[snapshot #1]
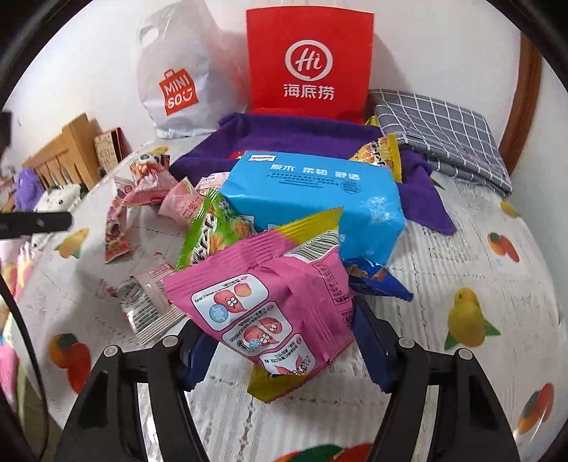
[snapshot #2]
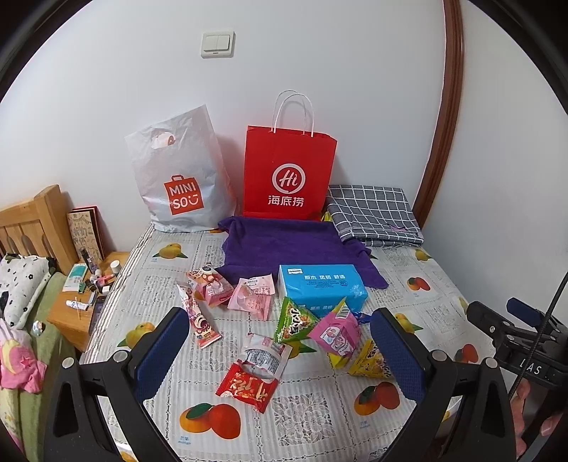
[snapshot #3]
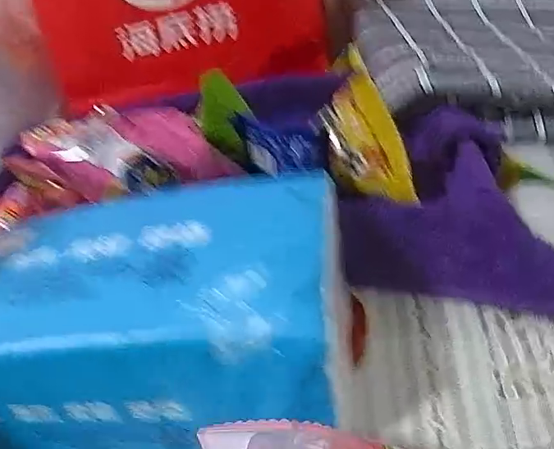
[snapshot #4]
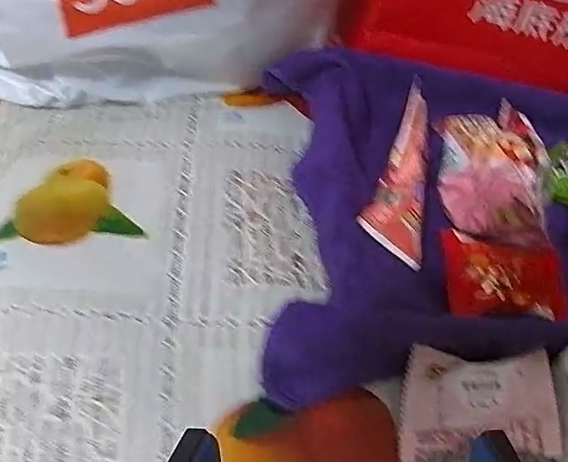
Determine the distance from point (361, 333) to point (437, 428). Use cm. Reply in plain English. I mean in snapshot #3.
Close to 5.3 centimeters.
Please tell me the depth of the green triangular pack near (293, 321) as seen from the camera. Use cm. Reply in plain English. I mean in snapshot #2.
The green triangular pack near (293, 321) sits about 32.1 centimeters away.
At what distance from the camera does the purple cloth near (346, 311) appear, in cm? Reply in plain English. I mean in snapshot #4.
The depth is 21.6 centimeters.
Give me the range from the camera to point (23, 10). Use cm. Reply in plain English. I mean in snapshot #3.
It's 43.8 centimeters away.
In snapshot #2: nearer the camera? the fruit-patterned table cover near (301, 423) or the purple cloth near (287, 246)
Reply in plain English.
Closer: the fruit-patterned table cover
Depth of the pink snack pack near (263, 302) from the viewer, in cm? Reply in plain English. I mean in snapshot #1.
I'd say 9.0 centimeters.
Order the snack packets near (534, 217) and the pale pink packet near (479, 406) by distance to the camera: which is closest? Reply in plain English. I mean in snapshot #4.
the pale pink packet
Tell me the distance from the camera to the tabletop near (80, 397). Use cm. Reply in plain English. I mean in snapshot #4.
Estimated at 21.2 centimeters.
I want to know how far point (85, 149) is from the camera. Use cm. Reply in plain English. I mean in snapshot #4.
Estimated at 30.9 centimeters.
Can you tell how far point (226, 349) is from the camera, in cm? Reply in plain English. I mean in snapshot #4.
Depth: 23.7 centimeters.
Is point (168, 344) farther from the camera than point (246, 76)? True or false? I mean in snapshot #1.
False
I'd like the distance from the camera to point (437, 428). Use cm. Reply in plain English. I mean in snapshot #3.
It's about 14.9 centimeters away.
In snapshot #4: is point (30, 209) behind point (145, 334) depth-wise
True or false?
True
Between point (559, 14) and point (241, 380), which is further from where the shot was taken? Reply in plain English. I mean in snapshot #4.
Point (559, 14) is further away.
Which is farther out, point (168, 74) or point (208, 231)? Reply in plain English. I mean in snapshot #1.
Point (168, 74) is the farther one.
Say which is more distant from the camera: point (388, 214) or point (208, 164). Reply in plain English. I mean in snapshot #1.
I think point (208, 164).
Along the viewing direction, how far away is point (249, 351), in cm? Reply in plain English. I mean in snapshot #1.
About 8.9 centimeters.
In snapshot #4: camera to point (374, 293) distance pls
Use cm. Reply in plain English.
22.3 centimeters or so.
